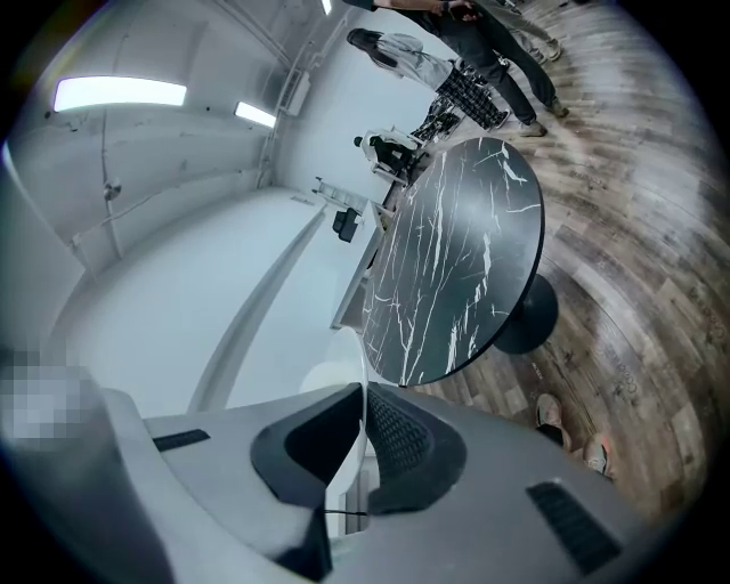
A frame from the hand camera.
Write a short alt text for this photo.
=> Fisheye gripper view of a room with people
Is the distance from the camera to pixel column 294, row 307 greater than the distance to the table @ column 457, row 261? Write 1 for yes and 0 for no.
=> 1
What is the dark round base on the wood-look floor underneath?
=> The black marble-patterned tabletop
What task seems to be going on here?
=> No clear task can be seen; the gripper is open and empty near a bare table while people stand and sit nearby.
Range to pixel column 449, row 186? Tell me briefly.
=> 0.41 meters, roughly.
